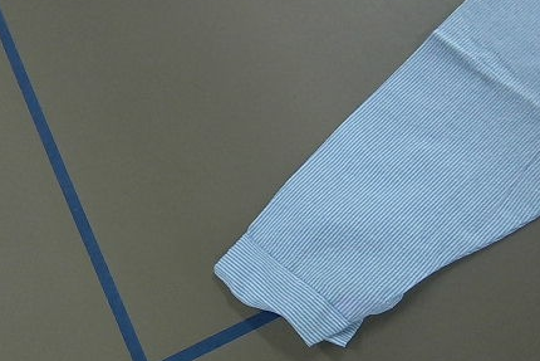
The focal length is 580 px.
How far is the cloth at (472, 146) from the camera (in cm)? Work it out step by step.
Physical span ≈ 16.5 cm
Opposite edges: (400, 68), (537, 216)
Span in the image = √((537 − 400)² + (216 − 68)²) = 202 px
Distance = focal length × physical span ÷ span in the image = 580 × 16.5 ÷ 202 = 47.4 cm
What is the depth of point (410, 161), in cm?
47.6
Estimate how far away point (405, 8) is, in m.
0.521
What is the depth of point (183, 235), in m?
0.469
